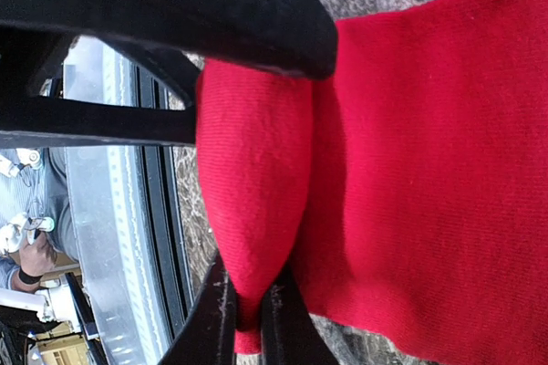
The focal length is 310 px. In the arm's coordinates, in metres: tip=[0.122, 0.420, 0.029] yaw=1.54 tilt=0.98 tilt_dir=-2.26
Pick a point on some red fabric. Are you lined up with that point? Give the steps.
Red fabric: pixel (395, 173)
Going straight down, the gripper lands at: (285, 250)
Offset right in the image ≈ 0.032 m
Offset up in the image ≈ 0.027 m
Image right, in the arm's axes = (cos(yaw), sin(yaw)) = (cos(1.54), sin(1.54)) = (0.031, 1.000)
Image up, in the arm's axes = (-sin(yaw), cos(yaw)) = (-1.000, 0.031)
Move = offset right × image right + offset up × image up = 0.032 × (0.031, 1.000) + 0.027 × (-1.000, 0.031) = (-0.026, 0.033) m
New position = tip + move = (0.122, 0.420) + (-0.026, 0.033) = (0.096, 0.453) m
Length of the move = √((-0.026)² + 0.033²) = 0.042 m
Lined up (within 0.02 m)? 0.042 ≥ 0.02, so no
